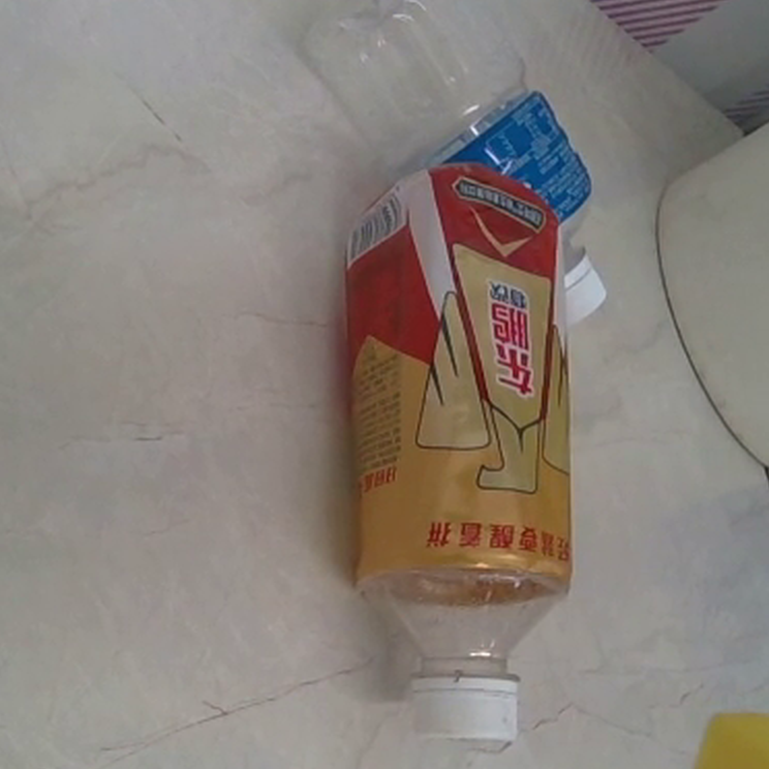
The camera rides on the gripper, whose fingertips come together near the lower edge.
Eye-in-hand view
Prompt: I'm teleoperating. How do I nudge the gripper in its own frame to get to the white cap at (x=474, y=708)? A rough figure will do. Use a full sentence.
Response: Move the gripper 5 cm right, 9 cm down and 10 cm forward.

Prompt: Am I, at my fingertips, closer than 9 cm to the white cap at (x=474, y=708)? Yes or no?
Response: no

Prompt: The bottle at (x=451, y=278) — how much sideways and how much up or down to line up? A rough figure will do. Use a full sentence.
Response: To point right at the bottle at (x=451, y=278), I need to shift 5 cm right and 1 cm up.

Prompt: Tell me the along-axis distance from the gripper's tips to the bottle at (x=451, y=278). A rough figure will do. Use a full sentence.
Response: To be level with the bottle at (x=451, y=278), the gripper must still advance 18 cm.

